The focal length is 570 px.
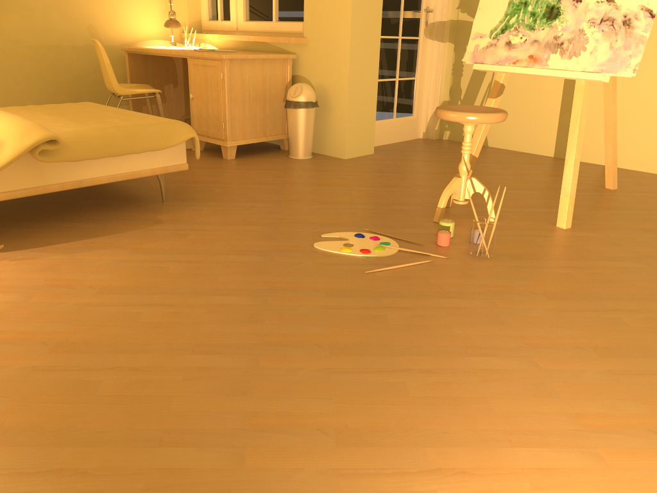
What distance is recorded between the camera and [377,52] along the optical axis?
4.20m

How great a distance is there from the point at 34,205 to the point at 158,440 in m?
2.08

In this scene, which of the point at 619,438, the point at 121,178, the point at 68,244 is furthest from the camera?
the point at 121,178

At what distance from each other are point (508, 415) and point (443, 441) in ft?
0.69

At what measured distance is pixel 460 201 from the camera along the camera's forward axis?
2.91m

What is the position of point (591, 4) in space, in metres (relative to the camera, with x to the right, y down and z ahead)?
(1.24, -1.14, 2.67)

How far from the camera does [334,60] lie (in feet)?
13.4

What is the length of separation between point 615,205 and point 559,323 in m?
1.73

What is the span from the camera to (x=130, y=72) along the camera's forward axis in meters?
4.76

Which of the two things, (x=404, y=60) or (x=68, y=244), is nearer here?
(x=68, y=244)

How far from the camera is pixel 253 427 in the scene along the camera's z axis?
1335mm

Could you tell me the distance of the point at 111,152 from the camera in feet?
8.66

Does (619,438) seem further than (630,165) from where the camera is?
No

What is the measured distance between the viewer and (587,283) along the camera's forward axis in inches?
86.6

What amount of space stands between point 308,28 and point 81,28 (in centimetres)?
187

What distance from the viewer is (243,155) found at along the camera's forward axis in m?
4.28

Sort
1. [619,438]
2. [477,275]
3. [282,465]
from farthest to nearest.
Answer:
[477,275]
[619,438]
[282,465]

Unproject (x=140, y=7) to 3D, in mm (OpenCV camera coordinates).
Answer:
(-1599, -2036, 4848)

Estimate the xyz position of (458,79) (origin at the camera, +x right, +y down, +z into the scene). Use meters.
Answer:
(1.14, -1.46, 4.99)

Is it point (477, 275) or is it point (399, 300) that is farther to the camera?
point (477, 275)

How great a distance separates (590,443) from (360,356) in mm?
626

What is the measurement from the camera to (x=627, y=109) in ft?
13.6

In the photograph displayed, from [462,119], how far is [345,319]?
1.28m
